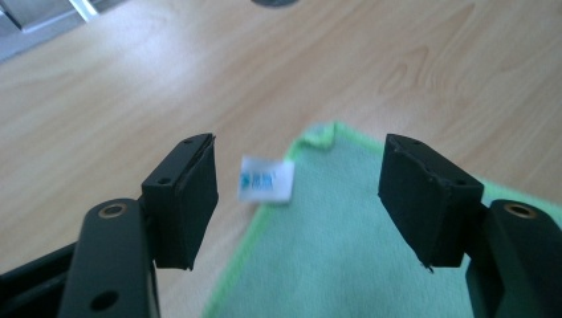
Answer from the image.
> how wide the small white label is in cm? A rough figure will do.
3cm.
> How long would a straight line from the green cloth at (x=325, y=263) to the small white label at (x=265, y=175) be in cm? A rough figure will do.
6cm.
